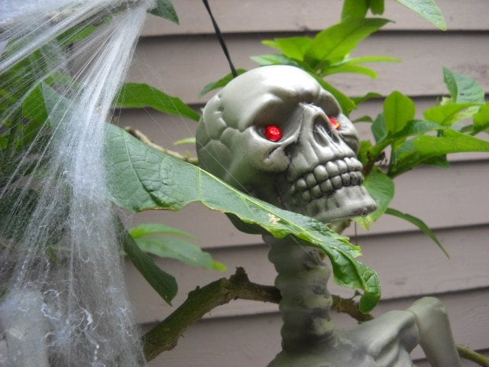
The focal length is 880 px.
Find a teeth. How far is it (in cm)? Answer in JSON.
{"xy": [327, 180], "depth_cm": 63.0}
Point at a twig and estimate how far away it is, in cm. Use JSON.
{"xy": [221, 297], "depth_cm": 69.0}
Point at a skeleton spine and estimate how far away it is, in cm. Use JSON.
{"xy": [302, 294], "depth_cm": 69.2}
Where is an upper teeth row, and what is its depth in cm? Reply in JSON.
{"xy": [328, 172], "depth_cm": 63.0}
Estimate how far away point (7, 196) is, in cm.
57.3
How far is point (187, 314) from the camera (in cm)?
68.5
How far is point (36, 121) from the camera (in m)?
0.595
